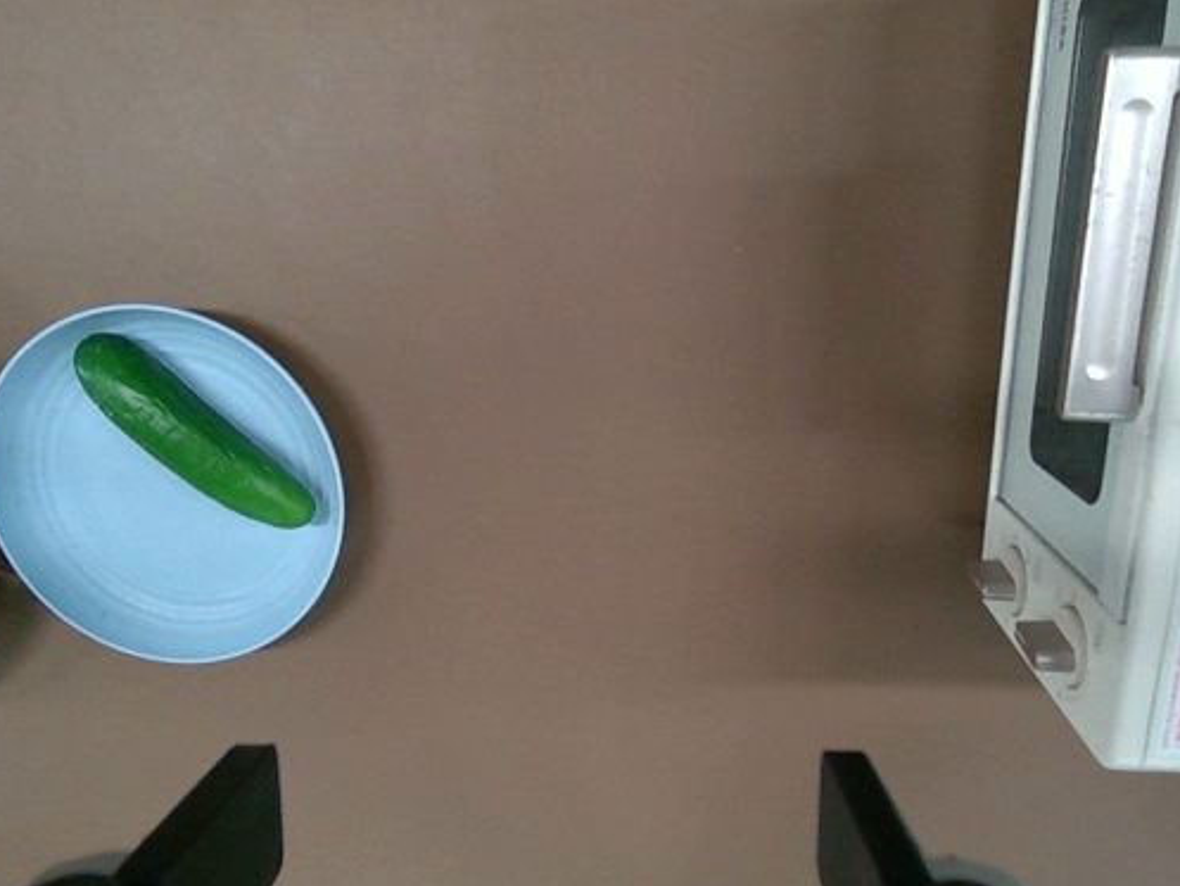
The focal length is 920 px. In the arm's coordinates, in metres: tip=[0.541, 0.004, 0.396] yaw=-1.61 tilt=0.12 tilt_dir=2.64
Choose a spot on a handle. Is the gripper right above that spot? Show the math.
Handle: pixel (1140, 77)
Spot straight below the gripper: (645, 371)
Error right in the image ≈ 0.180 m
Error up in the image ≈ 0.131 m
Image right, in the arm's axes = (cos(yaw), sin(yaw)) = (cos(-1.61), sin(-1.61)) = (-0.039, -0.999)
Image up, in the arm's axes = (-sin(yaw), cos(yaw)) = (0.999, -0.039)
Move = error right · image right + error up · image up = 0.180 · (-0.039, -0.999) + 0.131 · (0.999, -0.039) = (0.124, -0.185) m
New position = tip + move = (0.541, 0.004) + (0.124, -0.185) = (0.665, -0.181) m
Distance to move = √(0.124² + (-0.185)²) = 0.223 m
Lined up (within 0.02 m)? 0.223 ≥ 0.02, so no
